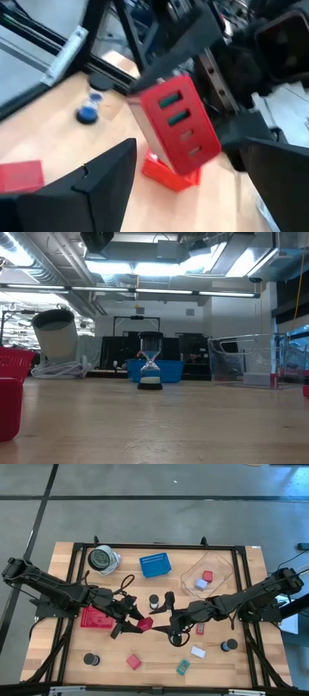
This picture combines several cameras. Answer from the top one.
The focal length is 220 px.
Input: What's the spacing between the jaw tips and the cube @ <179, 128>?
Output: It measures 0.014 meters.
